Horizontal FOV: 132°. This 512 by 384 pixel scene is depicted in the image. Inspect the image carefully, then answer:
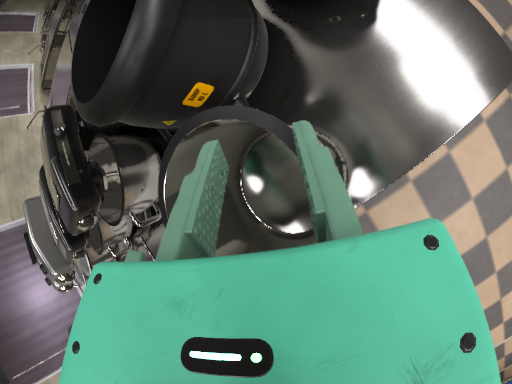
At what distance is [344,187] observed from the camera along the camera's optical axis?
75 millimetres

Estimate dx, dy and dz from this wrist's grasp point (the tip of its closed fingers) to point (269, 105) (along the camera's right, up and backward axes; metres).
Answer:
(0.026, 0.140, -0.285)

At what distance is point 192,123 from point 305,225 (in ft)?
0.99

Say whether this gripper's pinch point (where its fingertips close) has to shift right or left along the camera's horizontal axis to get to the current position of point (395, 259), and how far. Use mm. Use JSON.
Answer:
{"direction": "right", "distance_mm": 28}

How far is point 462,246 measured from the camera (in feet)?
2.92

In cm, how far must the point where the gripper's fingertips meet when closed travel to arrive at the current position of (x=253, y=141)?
31.8

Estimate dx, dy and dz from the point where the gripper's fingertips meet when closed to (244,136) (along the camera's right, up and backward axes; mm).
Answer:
(-23, 65, -253)

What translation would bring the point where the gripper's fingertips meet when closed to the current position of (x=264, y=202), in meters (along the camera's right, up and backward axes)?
(0.017, -0.058, -0.336)

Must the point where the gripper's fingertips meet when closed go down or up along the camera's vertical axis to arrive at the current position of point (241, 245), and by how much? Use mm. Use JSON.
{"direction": "down", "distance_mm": 134}

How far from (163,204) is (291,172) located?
0.25m

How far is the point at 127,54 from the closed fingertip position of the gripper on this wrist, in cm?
18.7

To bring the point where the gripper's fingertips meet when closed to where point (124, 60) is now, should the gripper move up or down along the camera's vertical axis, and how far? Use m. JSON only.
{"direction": "up", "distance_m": 0.110}

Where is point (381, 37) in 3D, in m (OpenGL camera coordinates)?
(0.229, 0.281, -0.290)

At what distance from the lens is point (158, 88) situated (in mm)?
249

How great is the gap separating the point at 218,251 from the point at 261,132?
0.776 feet

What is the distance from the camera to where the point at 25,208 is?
52.2 centimetres

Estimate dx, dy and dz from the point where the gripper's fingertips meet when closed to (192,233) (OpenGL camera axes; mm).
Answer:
(-26, -51, 62)

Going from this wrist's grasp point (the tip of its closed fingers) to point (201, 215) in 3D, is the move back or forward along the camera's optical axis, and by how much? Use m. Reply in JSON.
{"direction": "back", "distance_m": 0.053}

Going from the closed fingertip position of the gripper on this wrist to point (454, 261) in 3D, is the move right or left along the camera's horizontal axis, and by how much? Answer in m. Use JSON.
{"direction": "right", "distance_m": 0.042}

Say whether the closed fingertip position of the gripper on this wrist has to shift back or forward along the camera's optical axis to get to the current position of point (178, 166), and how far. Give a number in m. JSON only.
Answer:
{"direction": "forward", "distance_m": 0.169}
